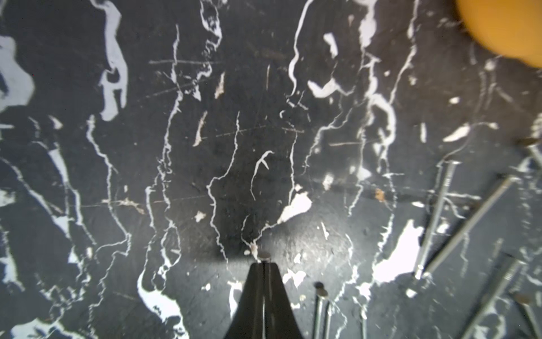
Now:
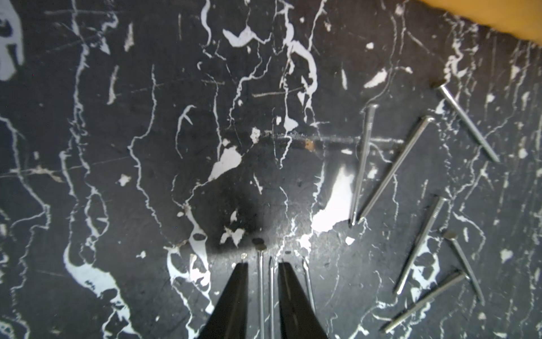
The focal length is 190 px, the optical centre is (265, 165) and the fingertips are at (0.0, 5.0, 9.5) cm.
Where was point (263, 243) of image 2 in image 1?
[322, 287]
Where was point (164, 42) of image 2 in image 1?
[252, 91]
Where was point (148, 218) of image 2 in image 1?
[216, 254]
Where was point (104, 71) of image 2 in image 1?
[193, 116]
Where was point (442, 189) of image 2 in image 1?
[516, 250]
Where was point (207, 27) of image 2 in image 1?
[293, 78]
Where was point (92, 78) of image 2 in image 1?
[182, 121]
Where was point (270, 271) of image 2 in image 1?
[327, 315]
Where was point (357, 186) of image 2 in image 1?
[426, 240]
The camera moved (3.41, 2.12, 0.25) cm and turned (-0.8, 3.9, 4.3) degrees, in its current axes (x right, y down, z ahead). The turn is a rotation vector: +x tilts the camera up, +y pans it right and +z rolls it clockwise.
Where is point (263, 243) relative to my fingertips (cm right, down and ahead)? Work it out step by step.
Match in image 1: (322, 287)
Lens distortion: small
With the camera's turn undone = (322, 287) rotated by (0.8, -3.9, -4.3) degrees = (316, 277)
Shift in x = 316 - 263 = 53 px
Pixels from centre = 316 - 265 = 51 px
Depth = (focal length * move right - pixels from centre * move ahead) / shift = (190 * 3.41 - 51 * 0.25) / 53 = (647.9 - 12.75) / 53 = 635.15 / 53 = 12.0 cm
Right of the camera ≈ -0.1 cm
Down from the camera ≈ 4.6 cm
Offset = (right, down, depth) - fingertips = (-0.1, 4.6, 12.0) - (0.0, 5.0, 9.5) = (-0.1, -0.4, 2.5) cm
Between the fingers? no
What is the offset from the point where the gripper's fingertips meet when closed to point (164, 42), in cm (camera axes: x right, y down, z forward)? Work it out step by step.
Match in image 1: (252, 91)
Lens distortion: small
With the camera's turn undone = (252, 91) rotated by (0.8, -3.9, -4.3) degrees = (233, 89)
Shift in x = 233 - 164 = 69 px
Pixels from centre = 233 - 265 = -32 px
Depth = (focal length * move right - pixels from centre * move ahead) / shift = (190 * 3.41 - (-32) * 0.25) / 69 = (647.9 - (-8)) / 69 = 655.9 / 69 = 9.5 cm
Right of the camera ≈ -5.0 cm
Down from the camera ≈ -5.8 cm
Offset = (right, down, depth) - fingertips = (-5.0, -5.8, 9.5) - (0.0, 5.0, 9.5) = (-5.0, -10.8, 0.0) cm
Between the fingers? no
